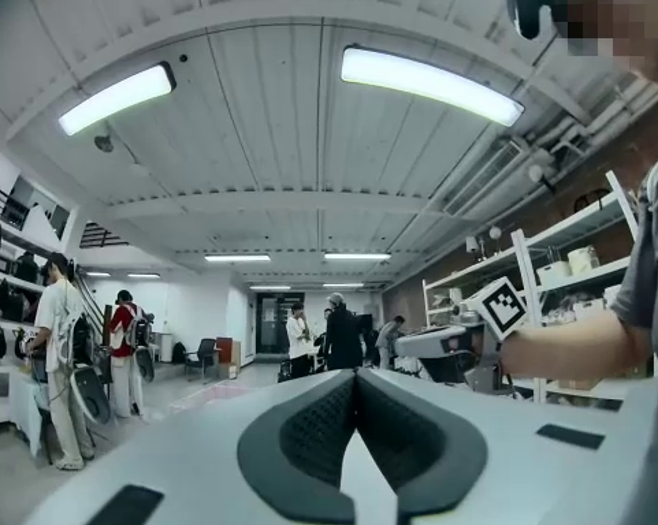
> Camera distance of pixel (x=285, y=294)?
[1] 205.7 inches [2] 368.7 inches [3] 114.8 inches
[1]
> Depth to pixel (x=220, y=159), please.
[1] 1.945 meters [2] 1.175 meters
[1]
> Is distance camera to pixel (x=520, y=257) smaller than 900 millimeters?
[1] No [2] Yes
[1]
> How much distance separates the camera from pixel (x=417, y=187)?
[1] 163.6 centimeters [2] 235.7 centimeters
[2]
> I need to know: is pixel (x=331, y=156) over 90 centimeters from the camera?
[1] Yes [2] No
[1]
